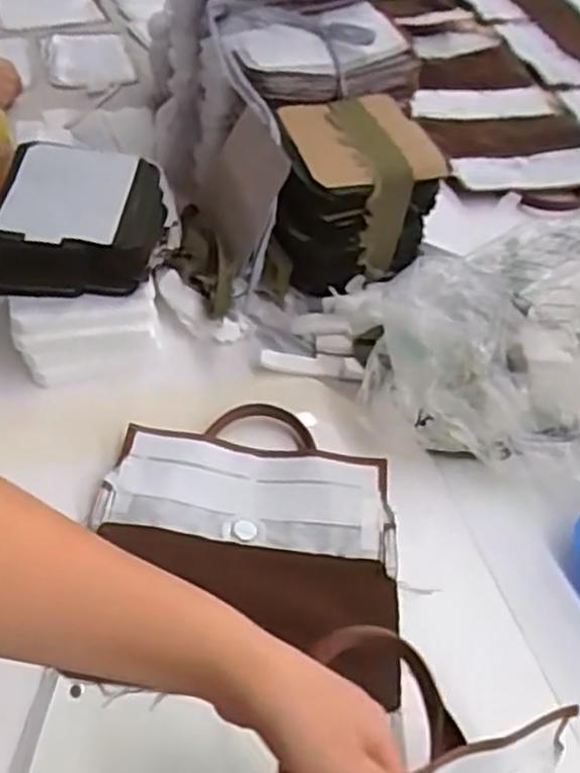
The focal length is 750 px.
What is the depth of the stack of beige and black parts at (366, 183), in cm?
78.6
